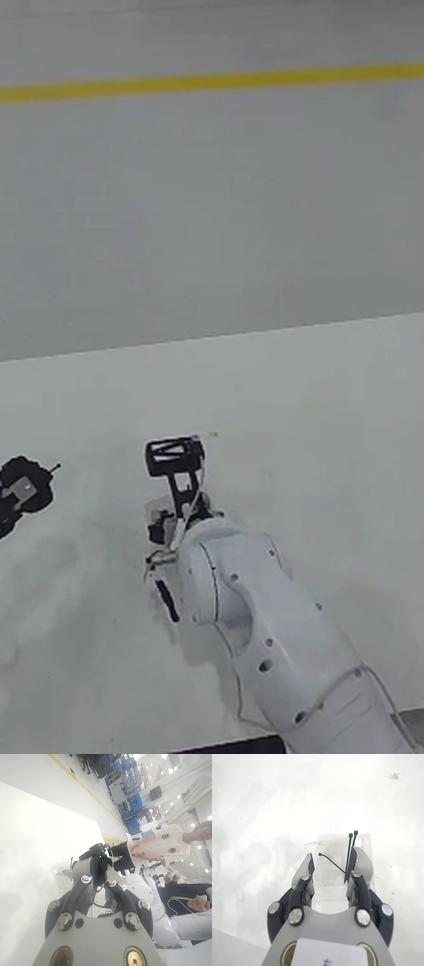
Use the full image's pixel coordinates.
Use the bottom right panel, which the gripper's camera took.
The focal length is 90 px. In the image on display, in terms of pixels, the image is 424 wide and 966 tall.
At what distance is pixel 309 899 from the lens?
0.089m

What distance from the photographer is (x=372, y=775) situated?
0.119 metres

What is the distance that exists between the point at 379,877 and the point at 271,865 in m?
0.217

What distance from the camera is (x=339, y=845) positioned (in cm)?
15.6

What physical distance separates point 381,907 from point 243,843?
0.922ft

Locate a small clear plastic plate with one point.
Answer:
(326, 848)

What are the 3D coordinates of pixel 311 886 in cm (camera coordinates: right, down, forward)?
(-0.5, 2.7, 9.4)

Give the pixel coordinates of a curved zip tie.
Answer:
(332, 862)

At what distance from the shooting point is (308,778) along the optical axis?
0.507ft

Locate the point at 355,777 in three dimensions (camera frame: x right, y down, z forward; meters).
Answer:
(0.060, -0.134, 0.128)

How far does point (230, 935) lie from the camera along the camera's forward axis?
30.0 cm

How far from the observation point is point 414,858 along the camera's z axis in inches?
4.74

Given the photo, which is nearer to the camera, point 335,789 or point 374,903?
point 374,903

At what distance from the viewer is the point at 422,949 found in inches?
5.61

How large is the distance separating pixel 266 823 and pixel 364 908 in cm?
22.6

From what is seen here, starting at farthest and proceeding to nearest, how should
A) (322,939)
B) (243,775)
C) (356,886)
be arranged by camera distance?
(243,775) → (356,886) → (322,939)

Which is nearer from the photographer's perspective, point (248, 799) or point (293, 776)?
point (293, 776)

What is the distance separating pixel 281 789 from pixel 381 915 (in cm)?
24.1

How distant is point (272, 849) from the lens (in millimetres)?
206
